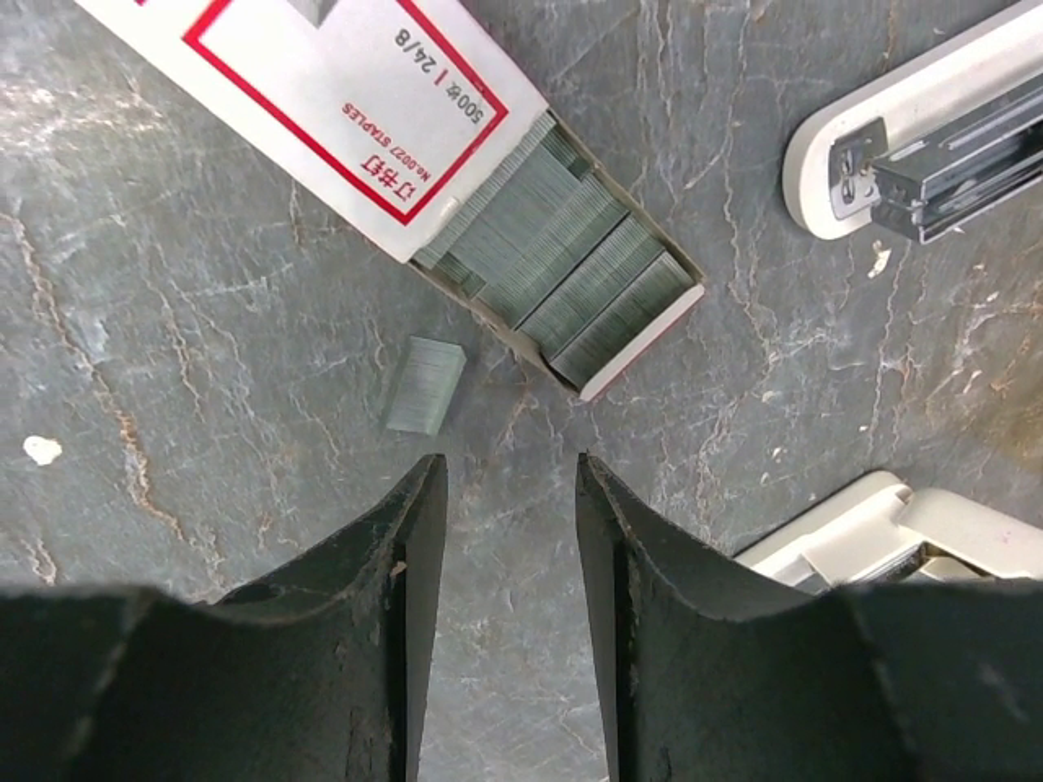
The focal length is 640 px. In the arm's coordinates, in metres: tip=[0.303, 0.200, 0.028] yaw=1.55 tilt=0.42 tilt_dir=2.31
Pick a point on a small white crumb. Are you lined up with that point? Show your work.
Small white crumb: pixel (41, 448)
Going straight down, the gripper lands at: (489, 430)
Error right in the image: about -0.094 m
Error up in the image: about 0.016 m (measured in the arm's xy plane; from this camera angle, the point appears below the landing spot)
Image right, in the arm's axes = (cos(yaw), sin(yaw)) = (cos(1.55), sin(1.55)) = (0.021, 1.000)
Image up, in the arm's axes = (-sin(yaw), cos(yaw)) = (-1.000, 0.021)
Move = error right * image right + error up * image up = -0.094 * (0.021, 1.000) + 0.016 * (-1.000, 0.021) = (-0.018, -0.094) m
Target = tip + move = (0.303, 0.200) + (-0.018, -0.094) = (0.285, 0.106) m
Distance to move = sqrt((-0.018)^2 + (-0.094)^2) = 0.096 m
Lined up (within 0.02 m)? 0.096 >= 0.02, so no
